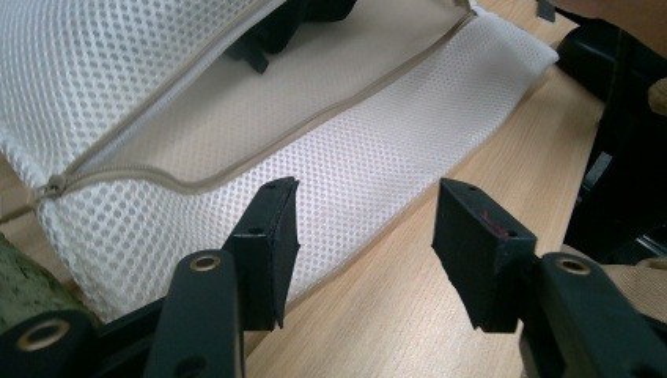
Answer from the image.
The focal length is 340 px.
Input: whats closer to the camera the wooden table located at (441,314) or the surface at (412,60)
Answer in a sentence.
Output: Between the wooden table located at (441,314) and the surface at (412,60), the lens is nearest to the wooden table located at (441,314).
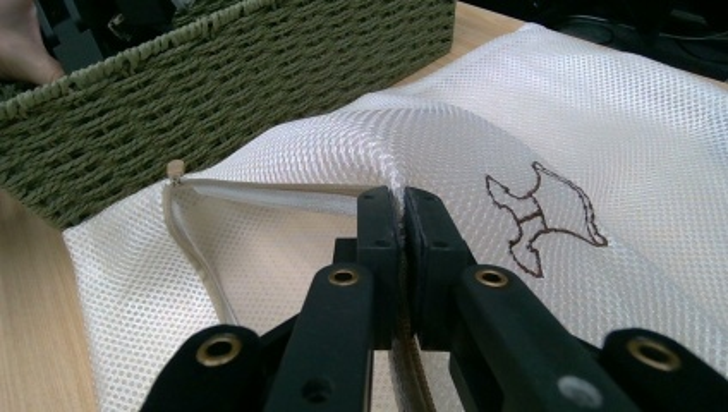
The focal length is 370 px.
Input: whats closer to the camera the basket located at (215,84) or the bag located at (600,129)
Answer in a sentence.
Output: Between the basket located at (215,84) and the bag located at (600,129), the lens is nearest to the basket.
